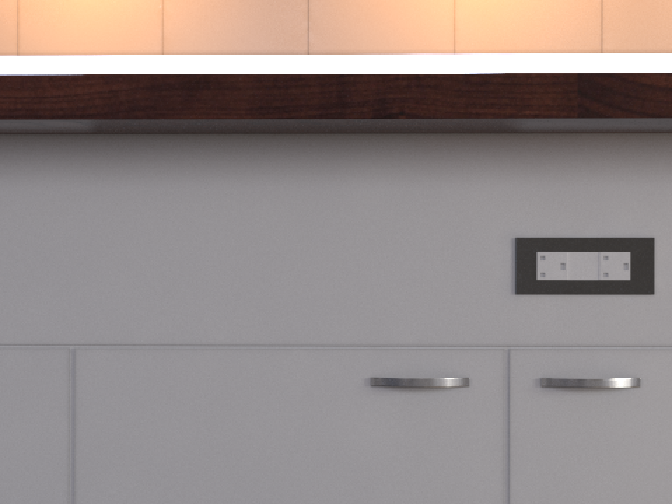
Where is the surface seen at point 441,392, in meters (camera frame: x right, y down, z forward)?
(0.12, 0.17, 1.48)

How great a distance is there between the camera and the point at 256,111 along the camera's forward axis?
1.36 m

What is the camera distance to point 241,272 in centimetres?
147

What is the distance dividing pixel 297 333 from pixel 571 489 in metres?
0.37

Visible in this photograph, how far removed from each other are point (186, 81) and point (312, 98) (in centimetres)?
14

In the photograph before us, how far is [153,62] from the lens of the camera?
4259mm

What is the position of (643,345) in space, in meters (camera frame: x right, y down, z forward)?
(0.36, 0.11, 1.49)

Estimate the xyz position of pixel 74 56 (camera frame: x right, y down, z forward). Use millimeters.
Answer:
(-879, -657, 4142)

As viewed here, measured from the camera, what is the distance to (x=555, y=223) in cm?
149

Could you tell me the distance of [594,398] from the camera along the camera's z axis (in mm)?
1486

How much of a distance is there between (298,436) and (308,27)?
2868mm

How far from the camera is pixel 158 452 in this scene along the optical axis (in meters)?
1.46

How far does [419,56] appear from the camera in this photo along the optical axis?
166 inches

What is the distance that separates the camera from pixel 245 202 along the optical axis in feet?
4.84

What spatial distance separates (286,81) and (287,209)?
6.9 inches

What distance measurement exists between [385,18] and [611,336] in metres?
2.84

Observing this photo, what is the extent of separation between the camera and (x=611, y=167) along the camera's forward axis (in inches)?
59.0

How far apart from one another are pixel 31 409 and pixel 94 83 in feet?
1.31
